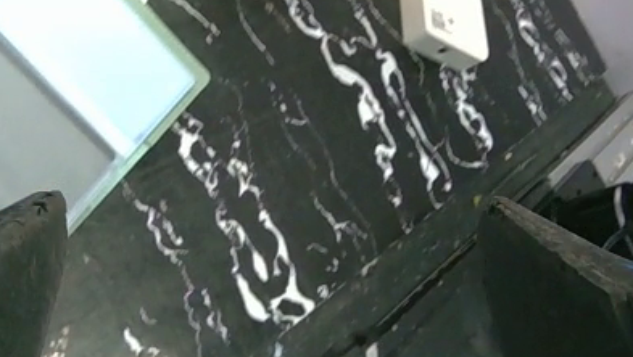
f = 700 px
[INFO] the surface at column 260, row 163 / the surface at column 617, row 155 distance: 0.431 meters
[INFO] the surface at column 599, row 97 camera depth: 0.692 meters
[INFO] distance from camera to the surface at column 174, row 114: 0.342 meters
